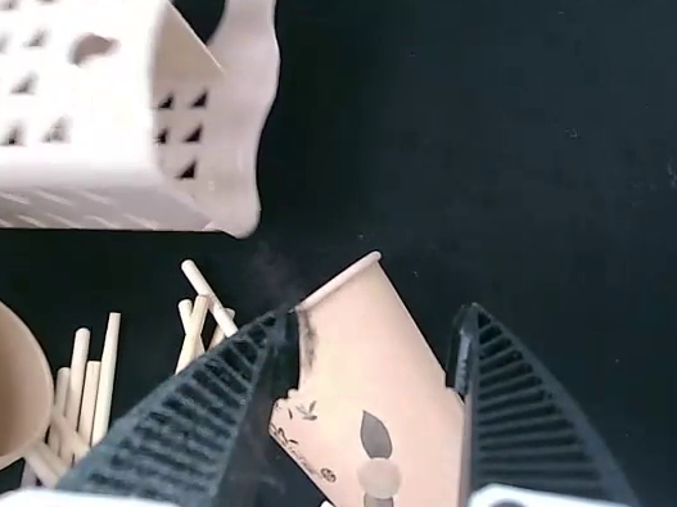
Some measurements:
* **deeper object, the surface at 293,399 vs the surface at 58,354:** The surface at 58,354
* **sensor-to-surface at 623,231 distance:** 25.3 centimetres
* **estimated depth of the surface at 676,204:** 25.5 centimetres
